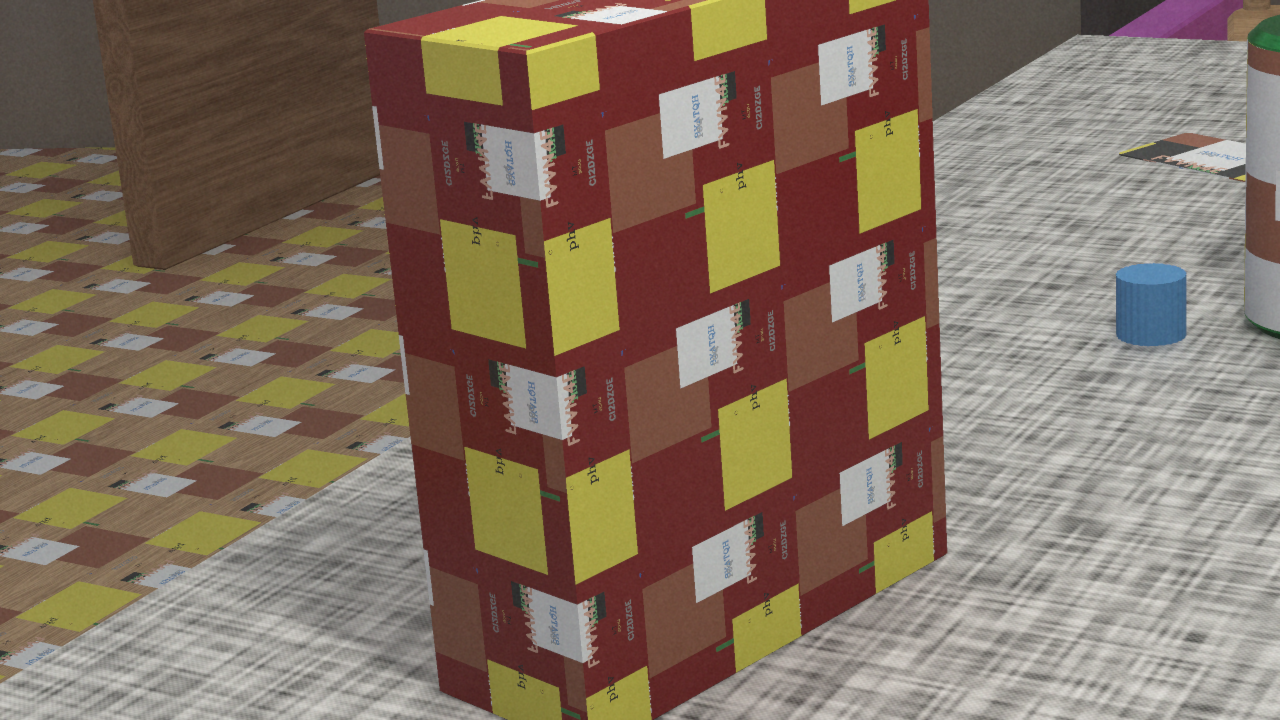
Operator: Work out how far the card at (x=1196, y=155) is from the camera's viewpoint.
Robot: roughly 119.8 centimeters
Operator: From where the camera sits, does the point at (x=1147, y=232) lie nearer than the cap at (x=1151, y=304)?
Robot: no
Operator: How much further from the lens than the point at (x=593, y=662) is the point at (x=951, y=339)?
Robot: roughly 31.3 centimeters
Operator: From this vantage point, how far off is the point at (x=702, y=403)?
Robot: roughly 66.5 centimeters
Operator: Calculate the distance from the card at (x=1196, y=155) to the point at (x=678, y=253).
Robot: roughly 62.0 centimeters
Operator: Is the camera closer to the point at (x=763, y=655) than to the point at (x=255, y=537)?
Robot: yes
Operator: Guess how far the point at (x=678, y=253) is from the lens.
Robot: roughly 64.6 centimeters
